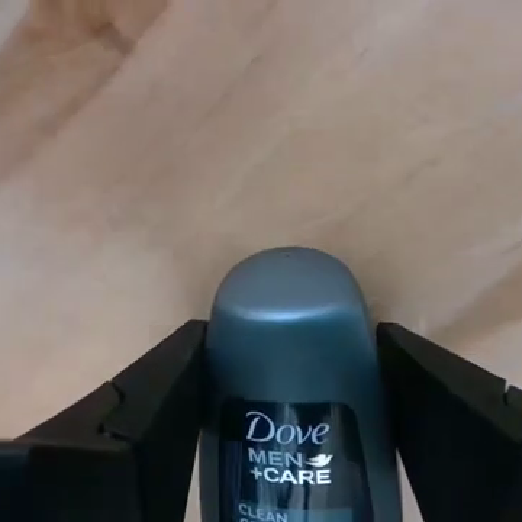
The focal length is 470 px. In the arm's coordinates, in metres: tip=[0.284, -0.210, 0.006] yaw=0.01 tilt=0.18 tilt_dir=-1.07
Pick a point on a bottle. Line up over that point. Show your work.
Bottle: at (289, 379)
Going straight down, the gripper lands at: (288, 347)
Error right in the image: about -0.005 m
Error up in the image: about 0.014 m (as if seen from straight overhead; perspective puts the point's pixel below the landing spot)
Image right, in the arm's axes = (cos(yaw), sin(yaw)) = (cos(0.01), sin(0.01)) = (1.000, 0.010)
Image up, in the arm's axes = (-sin(yaw), cos(yaw)) = (-0.010, 1.000)
Move = error right * image right + error up * image up = -0.005 * (1.000, 0.010) + 0.014 * (-0.010, 1.000) = (-0.005, 0.014) m
New position = tip + move = (0.284, -0.210) + (-0.005, 0.014) = (0.279, -0.196) m
Length of the move = sqrt((-0.005)^2 + 0.014^2) = 0.015 m
Already lined up (within 0.02 m)? 0.015 < 0.02, so yes
